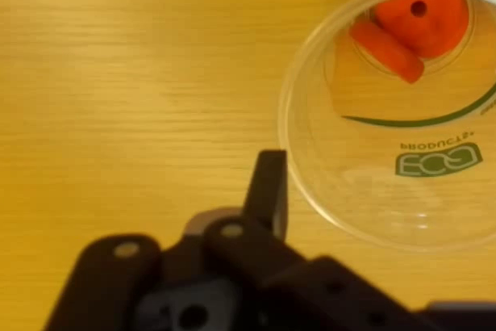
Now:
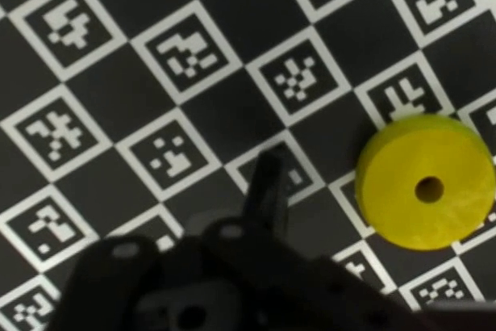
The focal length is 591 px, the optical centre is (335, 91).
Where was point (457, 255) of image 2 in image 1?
out of view
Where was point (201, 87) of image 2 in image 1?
out of view
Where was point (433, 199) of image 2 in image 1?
out of view
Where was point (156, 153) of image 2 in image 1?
out of view
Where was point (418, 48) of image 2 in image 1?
out of view
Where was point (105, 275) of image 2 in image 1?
on the gripper
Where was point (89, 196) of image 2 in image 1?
out of view
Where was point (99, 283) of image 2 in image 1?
on the gripper
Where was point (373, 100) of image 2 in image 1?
out of view
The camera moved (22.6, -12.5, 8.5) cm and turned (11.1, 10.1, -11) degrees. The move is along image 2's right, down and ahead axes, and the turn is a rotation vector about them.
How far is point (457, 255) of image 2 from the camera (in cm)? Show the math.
Same point in image 1: out of view, so can't triangulate
Estimated depth ≈ 17.2 cm
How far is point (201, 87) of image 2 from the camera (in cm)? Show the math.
Same point in image 1: out of view, so can't triangulate
Estimated depth ≈ 15.0 cm
